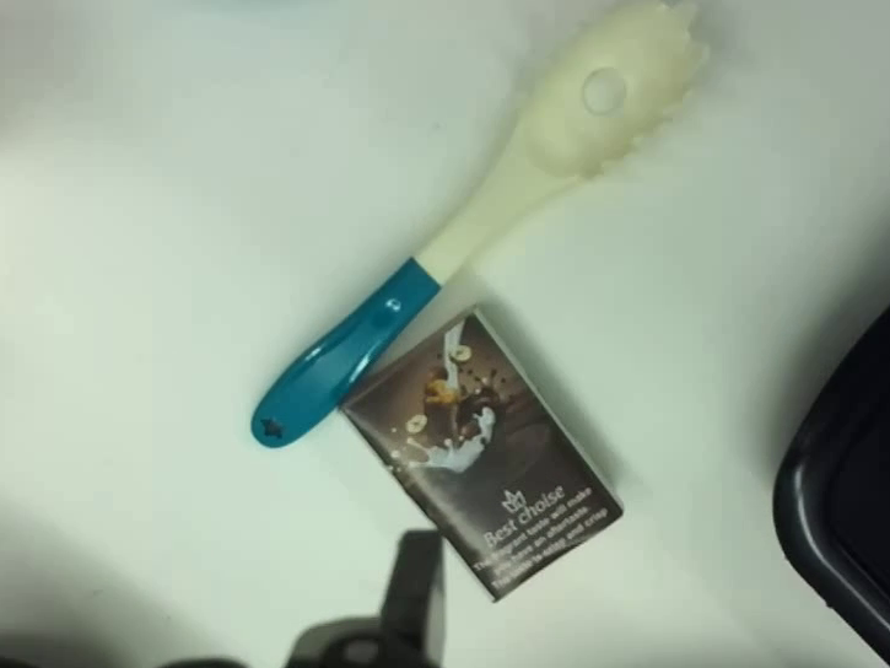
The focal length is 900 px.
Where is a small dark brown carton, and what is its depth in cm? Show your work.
Position in the image: (453, 419)
Edges: (406, 354), (556, 559)
Size in pixels = sqrt((556 - 406)^2 + (559 - 354)^2) = 254 px
Actual size: about 7.4 cm
Depth = focal length * actual size / size in pixels = 900 * 7.4 / 254 = 26.2 cm
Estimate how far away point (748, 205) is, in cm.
25.5
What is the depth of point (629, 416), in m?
0.273
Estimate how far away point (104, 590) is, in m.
0.286
